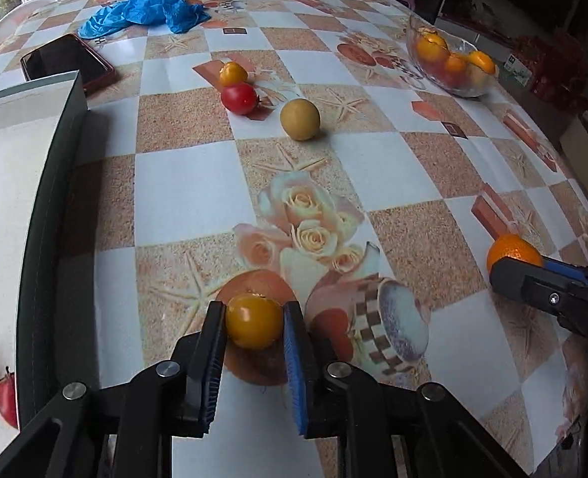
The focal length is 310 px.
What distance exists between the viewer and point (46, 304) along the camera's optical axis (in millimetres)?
102

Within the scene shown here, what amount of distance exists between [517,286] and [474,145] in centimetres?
17.3

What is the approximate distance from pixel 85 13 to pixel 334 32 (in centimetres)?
37.0

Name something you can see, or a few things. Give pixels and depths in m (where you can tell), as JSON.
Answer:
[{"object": "red fruit", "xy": [7, 396]}, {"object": "yellow tomato", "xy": [253, 328], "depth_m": 0.109}, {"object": "desk", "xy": [182, 189], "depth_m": 0.159}, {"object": "red tomato", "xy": [239, 98], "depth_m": 0.185}, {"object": "tray", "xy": [54, 169], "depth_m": 0.121}]

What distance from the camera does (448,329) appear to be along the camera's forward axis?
146 mm

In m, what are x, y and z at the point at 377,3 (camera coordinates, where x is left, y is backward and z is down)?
(-0.181, -0.460, -0.453)

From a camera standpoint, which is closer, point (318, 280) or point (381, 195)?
point (318, 280)

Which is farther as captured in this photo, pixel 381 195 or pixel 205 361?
pixel 381 195

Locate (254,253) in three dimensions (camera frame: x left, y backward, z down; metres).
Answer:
(0.019, -0.148, 0.007)

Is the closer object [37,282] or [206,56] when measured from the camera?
[37,282]

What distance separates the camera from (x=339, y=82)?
9.76 inches

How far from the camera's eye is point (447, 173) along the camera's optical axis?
210mm

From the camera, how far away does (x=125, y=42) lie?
0.791ft

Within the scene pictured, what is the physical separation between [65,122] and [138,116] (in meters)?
0.058

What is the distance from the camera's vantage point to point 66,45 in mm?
218

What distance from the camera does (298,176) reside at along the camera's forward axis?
179 mm

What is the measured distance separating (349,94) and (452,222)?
0.443 feet

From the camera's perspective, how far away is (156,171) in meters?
0.162
